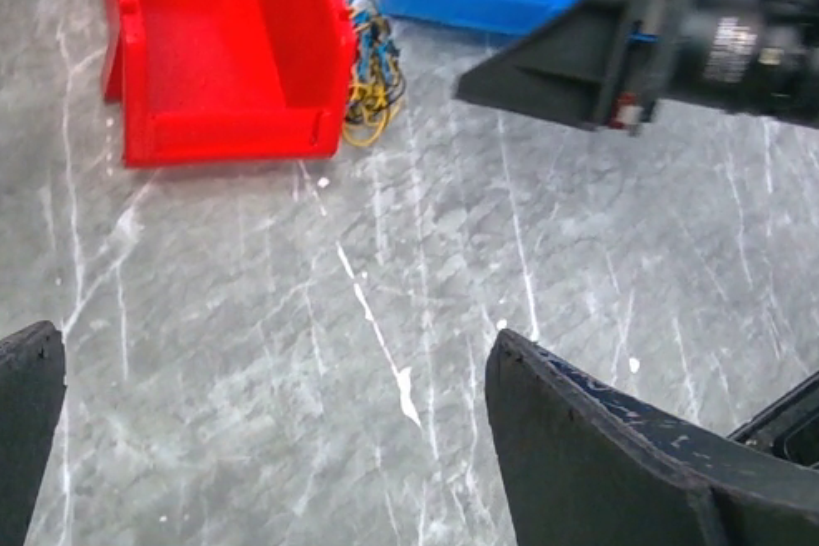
Which way must you shift to be aligned with the red plastic bin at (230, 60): left or right?
Left

How far in the gripper's pointing direction does the red plastic bin lie beyond the fingertips? A rough figure will do.
Roughly 285 mm

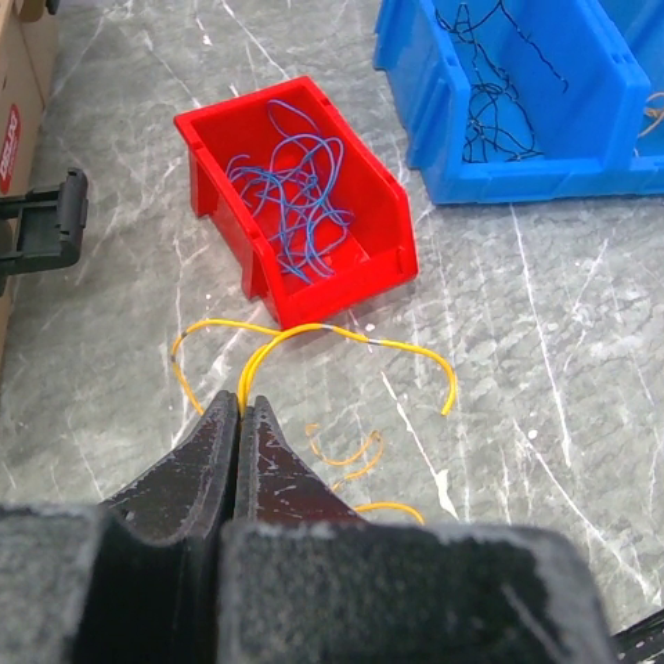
Which way must you shift to be aligned with the red bin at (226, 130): left or right?
Left

How far in the gripper's pointing direction does the red bin lie beyond the fingertips? A rough figure will do.
Roughly 341 mm

